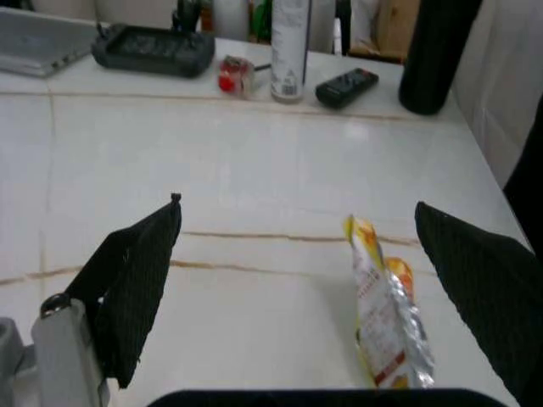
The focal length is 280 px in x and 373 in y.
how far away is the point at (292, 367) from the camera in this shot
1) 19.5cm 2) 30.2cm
1)
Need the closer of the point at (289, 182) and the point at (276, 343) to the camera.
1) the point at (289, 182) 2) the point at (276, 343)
2)
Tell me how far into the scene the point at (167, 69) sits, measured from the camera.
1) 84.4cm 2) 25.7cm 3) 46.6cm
3)
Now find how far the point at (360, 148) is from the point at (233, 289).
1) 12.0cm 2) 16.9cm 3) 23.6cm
3)
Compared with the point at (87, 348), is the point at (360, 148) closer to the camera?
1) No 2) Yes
1)
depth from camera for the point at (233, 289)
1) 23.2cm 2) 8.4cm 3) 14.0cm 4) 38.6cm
1)
